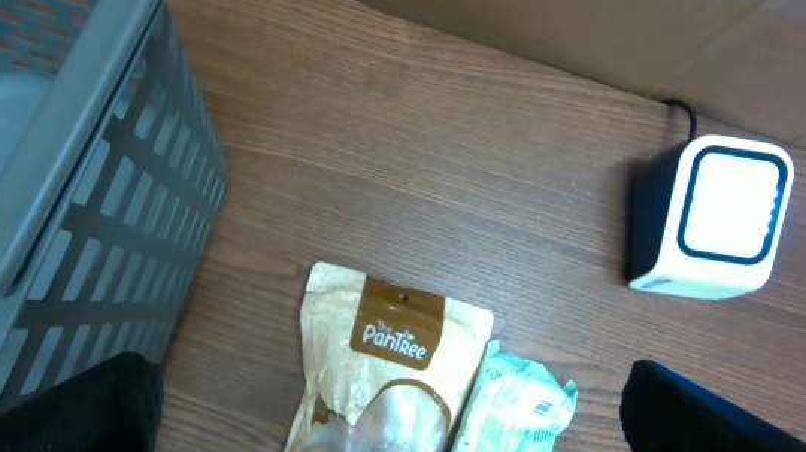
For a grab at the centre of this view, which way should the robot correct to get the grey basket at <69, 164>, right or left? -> Left.
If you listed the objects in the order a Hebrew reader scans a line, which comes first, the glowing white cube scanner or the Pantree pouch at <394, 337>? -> The glowing white cube scanner.
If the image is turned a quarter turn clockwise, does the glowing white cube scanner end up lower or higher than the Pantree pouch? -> Lower.
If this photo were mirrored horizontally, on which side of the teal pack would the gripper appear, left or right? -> Right.
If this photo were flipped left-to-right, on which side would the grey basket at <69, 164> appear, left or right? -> Right.
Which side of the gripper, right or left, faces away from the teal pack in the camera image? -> Left.
